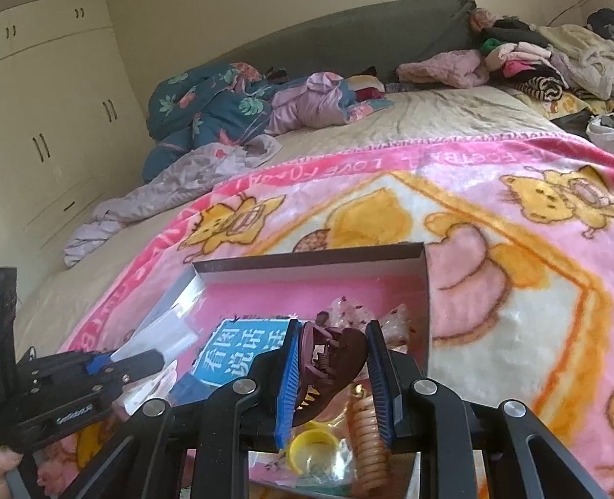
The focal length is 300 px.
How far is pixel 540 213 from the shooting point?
0.293m

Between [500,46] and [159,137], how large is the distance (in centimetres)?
173.0

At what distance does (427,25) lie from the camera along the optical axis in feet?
4.371

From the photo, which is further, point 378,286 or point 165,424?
point 378,286

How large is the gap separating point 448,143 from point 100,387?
2.239 ft

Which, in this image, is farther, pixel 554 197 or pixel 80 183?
pixel 80 183

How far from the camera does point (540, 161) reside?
401 millimetres

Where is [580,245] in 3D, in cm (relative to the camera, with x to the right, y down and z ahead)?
(29.8, -0.7, 22.7)

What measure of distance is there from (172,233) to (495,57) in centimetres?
155.1

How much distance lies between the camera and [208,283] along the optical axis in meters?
0.395

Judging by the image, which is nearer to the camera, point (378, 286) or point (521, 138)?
point (378, 286)

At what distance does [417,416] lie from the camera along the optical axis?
0.065 m

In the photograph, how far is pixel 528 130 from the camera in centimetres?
55.3

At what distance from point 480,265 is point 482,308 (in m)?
0.059

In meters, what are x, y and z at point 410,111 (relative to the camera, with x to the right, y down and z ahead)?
(0.375, -0.520, 0.986)

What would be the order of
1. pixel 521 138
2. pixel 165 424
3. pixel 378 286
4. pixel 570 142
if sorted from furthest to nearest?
pixel 521 138, pixel 570 142, pixel 378 286, pixel 165 424

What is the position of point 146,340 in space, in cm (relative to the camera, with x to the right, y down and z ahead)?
(-12.4, 6.8, 19.9)

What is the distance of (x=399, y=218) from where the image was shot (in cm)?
38.7

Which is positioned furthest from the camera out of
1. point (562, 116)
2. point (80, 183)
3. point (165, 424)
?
point (80, 183)

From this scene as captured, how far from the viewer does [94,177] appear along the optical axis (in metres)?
1.994

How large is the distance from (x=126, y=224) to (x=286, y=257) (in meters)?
0.884

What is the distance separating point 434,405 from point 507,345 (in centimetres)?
17.7

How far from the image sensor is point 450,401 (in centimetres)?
6.3
